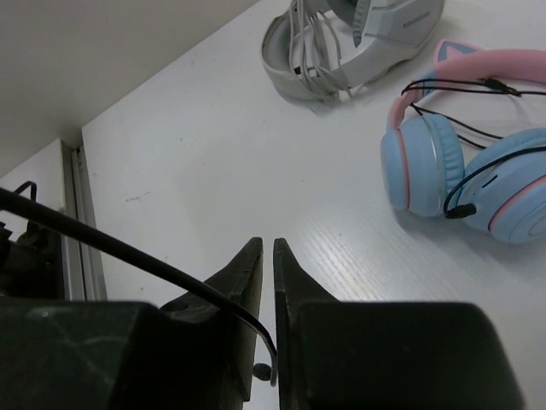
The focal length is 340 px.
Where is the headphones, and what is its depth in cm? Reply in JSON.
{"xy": [391, 29], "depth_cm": 34.2}
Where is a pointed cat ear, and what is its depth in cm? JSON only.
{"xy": [450, 49], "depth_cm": 34.5}
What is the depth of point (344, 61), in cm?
36.1
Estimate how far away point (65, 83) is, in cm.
56.1
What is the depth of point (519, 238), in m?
0.228
